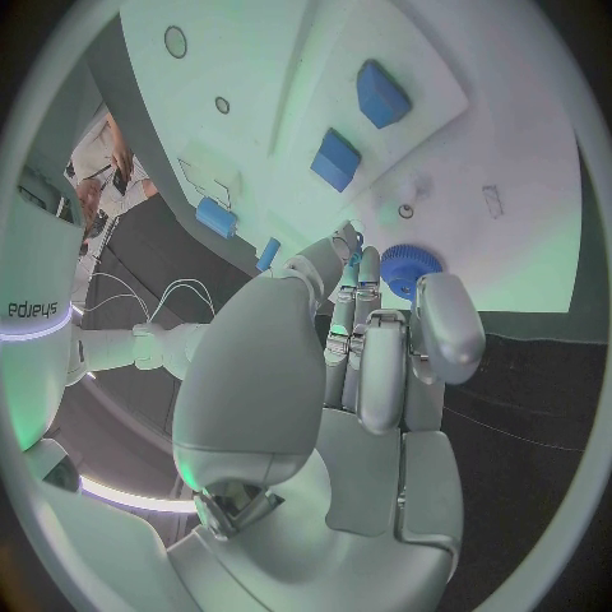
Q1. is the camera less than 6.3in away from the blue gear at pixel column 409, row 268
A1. Yes

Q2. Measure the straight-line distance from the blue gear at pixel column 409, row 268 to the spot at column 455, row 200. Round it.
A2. About 2in

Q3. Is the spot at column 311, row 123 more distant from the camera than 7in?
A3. No

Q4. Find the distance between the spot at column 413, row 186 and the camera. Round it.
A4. About 3in

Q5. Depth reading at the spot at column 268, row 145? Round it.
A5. About 4in

